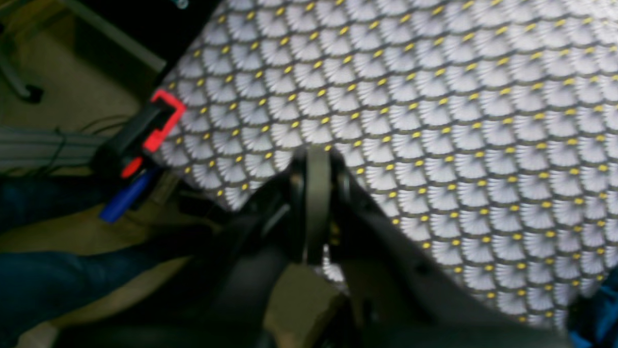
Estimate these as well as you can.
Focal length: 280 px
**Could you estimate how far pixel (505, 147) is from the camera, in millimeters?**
259 millimeters.

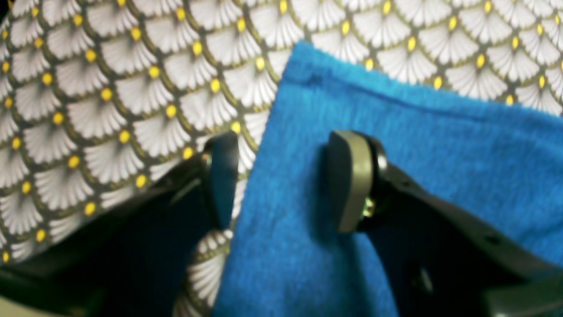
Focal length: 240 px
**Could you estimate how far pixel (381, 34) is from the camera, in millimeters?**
139 millimeters.

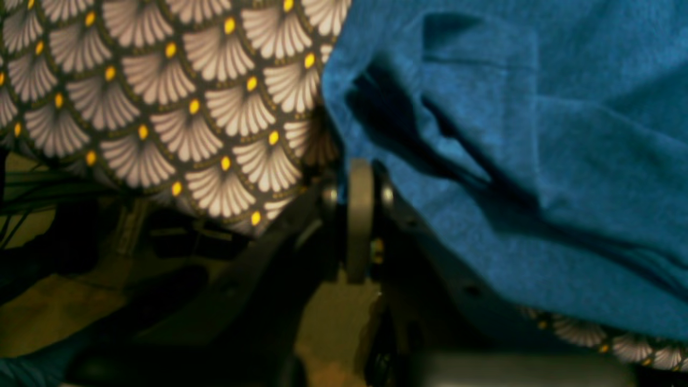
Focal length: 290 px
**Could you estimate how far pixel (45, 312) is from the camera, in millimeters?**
876 millimeters.

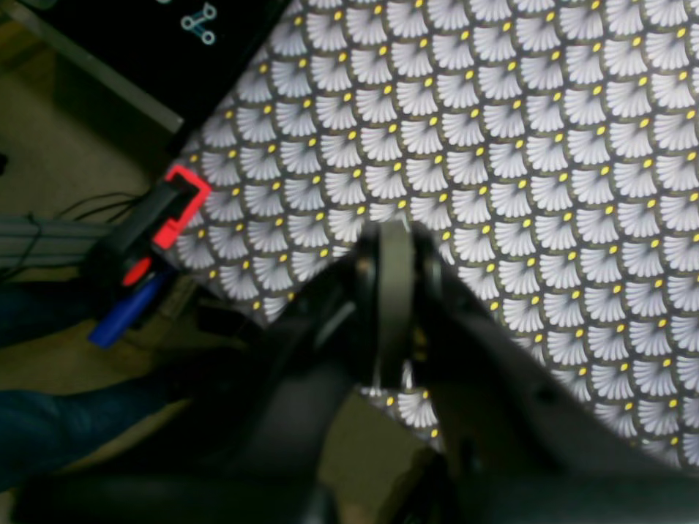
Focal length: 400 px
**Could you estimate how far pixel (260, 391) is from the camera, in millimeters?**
65 millimeters.

